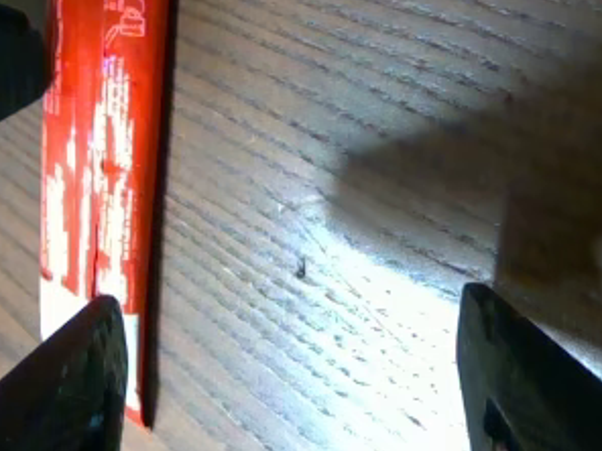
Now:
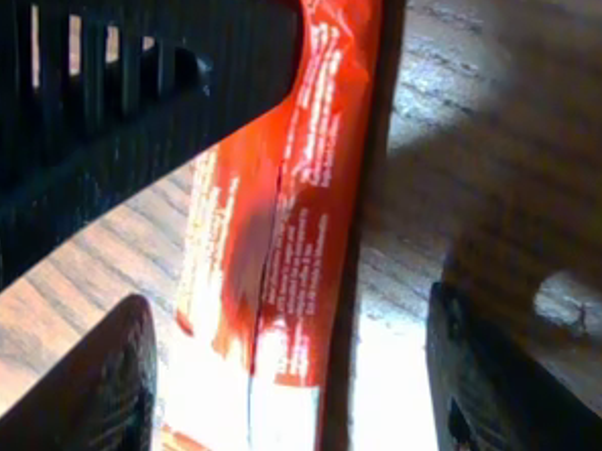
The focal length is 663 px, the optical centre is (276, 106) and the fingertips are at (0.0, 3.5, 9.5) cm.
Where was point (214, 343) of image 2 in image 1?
[65, 283]
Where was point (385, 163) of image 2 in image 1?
[177, 152]
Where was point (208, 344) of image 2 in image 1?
[61, 284]
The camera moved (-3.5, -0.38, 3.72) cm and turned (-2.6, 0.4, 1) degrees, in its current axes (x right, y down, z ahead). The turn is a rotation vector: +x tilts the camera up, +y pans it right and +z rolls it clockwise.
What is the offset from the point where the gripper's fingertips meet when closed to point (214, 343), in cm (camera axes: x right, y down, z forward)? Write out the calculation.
Match in image 1: (65, 283)
Lens distortion: small
With the camera's turn undone = (65, 283) rotated by (2.6, -0.4, -1) degrees = (65, 255)
Parallax in x = 65 − 214 = -149 px
Pixels from centre = 65 − 276 = -211 px
Depth = (focal length × move right − pixels from centre × move ahead) ÷ parallax = (663 × (-3.5) − (-211) × 3.72) ÷ (-149) = (-2320.5 − (-784.92)) ÷ (-149) = -1535.58 ÷ (-149) = 10.3 cm
Right of the camera = (x − centre x) × depth ÷ focal length = (214 − 276) × 10.3 ÷ 663 = -1.0 cm
Down from the camera = (y − centre y) × depth ÷ focal length = (343 − 106) × 10.3 ÷ 663 = 3.7 cm
Offset = (right, down, depth) − fingertips = (-1.0, 3.7, 10.3) − (0.0, 3.5, 9.5) = (-1.0, 0.2, 0.8) cm
Between the fingers? maybe
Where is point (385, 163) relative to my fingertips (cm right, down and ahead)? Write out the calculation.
Match in image 1: (177, 152)
Lens distortion: small
With the camera's turn undone = (177, 152) rotated by (2.6, -0.4, -1) degrees = (173, 124)
Parallax in x = 173 − 385 = -212 px
Pixels from centre = 173 − 276 = -103 px
Depth = (focal length × move right − pixels from centre × move ahead) ÷ parallax = (663 × (-3.5) − (-103) × 3.72) ÷ (-212) = (-2320.5 − (-383.16)) ÷ (-212) = -1937.34 ÷ (-212) = 9.1 cm
Right of the camera = (x − centre x) × depth ÷ focal length = (385 − 276) × 9.1 ÷ 663 = 1.5 cm
Down from the camera = (y − centre y) × depth ÷ focal length = (163 − 106) × 9.1 ÷ 663 = 0.8 cm
Offset = (right, down, depth) − fingertips = (1.5, 0.8, 9.1) − (0.0, 3.5, 9.5) = (1.5, -2.7, -0.4) cm
Between the fingers? no
